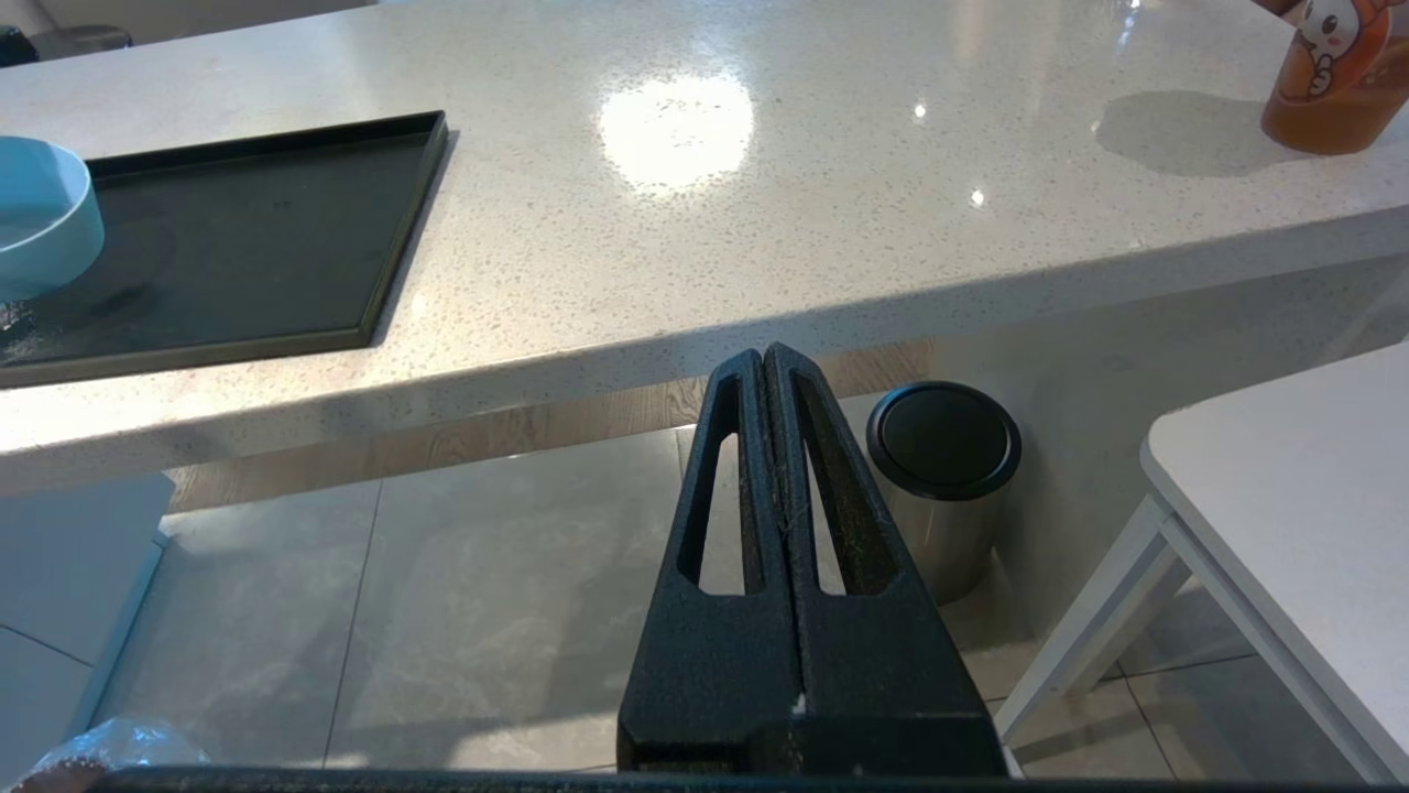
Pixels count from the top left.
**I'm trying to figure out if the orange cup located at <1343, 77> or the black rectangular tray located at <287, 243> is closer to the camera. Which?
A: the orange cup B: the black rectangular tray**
A

